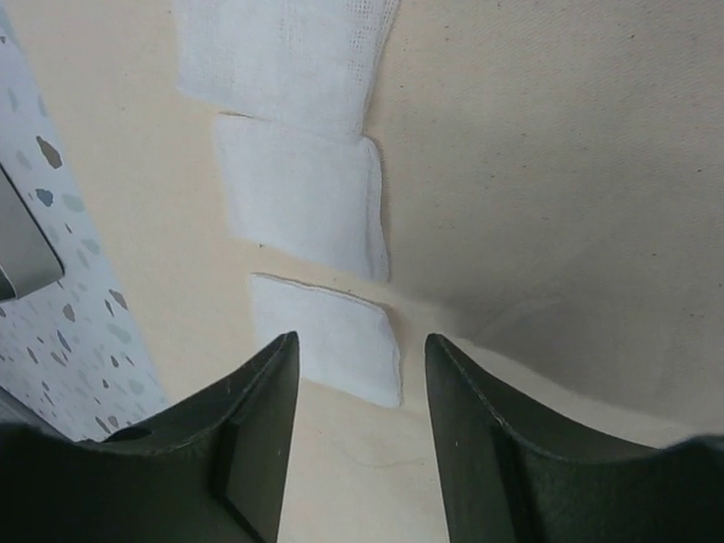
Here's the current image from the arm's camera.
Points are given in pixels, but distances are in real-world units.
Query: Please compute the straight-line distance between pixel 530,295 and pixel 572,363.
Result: 2.4 cm
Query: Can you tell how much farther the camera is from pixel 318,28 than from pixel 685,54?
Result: 4.0 cm
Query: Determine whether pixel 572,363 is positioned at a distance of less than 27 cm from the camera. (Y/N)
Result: Y
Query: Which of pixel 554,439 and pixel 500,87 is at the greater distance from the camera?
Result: Pixel 500,87
